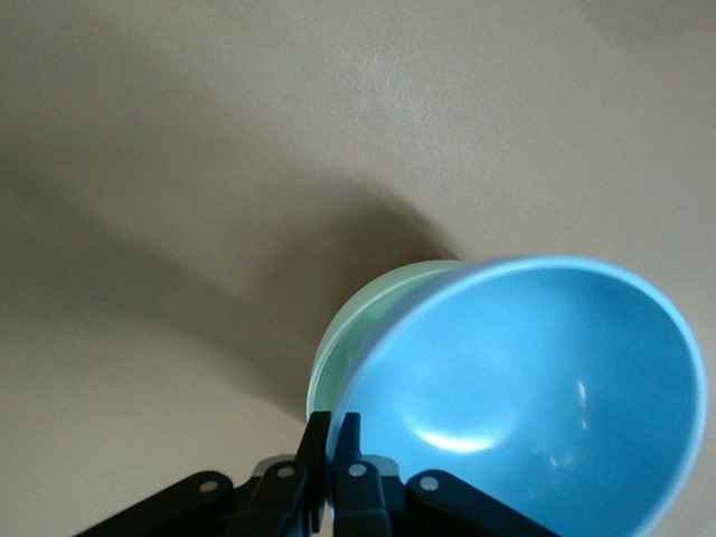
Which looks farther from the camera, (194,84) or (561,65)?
(561,65)

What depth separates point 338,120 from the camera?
0.672 ft

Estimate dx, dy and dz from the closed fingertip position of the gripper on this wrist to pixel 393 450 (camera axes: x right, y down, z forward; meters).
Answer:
(0.023, 0.010, 0.012)

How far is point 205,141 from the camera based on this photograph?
0.196 meters

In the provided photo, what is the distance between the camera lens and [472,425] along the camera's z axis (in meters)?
0.185

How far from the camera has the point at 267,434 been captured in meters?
0.261

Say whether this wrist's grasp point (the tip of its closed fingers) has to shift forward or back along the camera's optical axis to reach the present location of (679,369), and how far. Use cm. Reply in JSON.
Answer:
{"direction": "back", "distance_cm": 1.8}

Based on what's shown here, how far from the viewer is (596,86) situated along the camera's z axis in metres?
0.226

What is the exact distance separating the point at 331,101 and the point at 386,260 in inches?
3.35

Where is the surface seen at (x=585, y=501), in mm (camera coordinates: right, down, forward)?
(85, 86, 162)

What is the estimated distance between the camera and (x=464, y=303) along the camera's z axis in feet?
0.563

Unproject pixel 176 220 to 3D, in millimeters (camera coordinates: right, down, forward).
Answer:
(-88, -25, 205)

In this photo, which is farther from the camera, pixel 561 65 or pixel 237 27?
pixel 561 65

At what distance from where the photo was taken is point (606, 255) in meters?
0.267

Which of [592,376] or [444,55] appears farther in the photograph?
[444,55]

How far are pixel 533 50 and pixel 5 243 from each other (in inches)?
10.38

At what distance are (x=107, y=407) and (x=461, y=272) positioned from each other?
202mm

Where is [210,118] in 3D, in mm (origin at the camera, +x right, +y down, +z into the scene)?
(-67, -69, 193)

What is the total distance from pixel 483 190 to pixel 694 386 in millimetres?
131

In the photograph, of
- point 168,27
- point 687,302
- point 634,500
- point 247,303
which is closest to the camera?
point 634,500

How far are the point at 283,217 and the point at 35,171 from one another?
108 millimetres

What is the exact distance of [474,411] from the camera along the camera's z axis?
18.5 cm

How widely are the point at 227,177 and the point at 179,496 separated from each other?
0.141 metres

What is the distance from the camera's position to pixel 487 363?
0.593 ft

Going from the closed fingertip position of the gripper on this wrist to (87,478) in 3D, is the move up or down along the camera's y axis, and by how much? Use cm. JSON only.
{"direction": "down", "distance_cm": 5.5}

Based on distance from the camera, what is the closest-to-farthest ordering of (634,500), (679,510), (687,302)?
(634,500), (687,302), (679,510)

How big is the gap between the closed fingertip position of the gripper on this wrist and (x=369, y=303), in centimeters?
6.5
